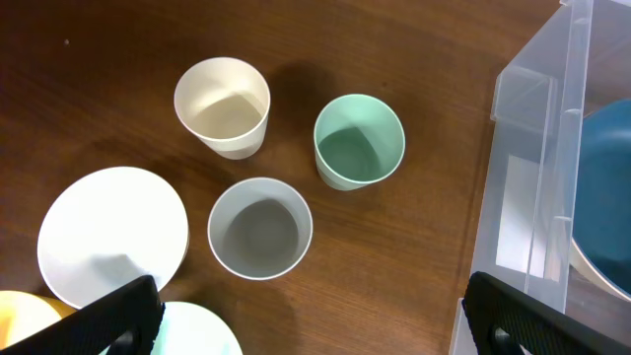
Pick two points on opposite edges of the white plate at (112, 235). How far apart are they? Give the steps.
True span ≈ 12.2 cm
Edges: (36, 251), (186, 217)
Span in the image = √((186 − 36)² + (251 − 217)²) = 154 px
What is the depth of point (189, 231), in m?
0.321
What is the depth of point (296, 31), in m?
0.389
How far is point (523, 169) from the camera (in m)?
0.283
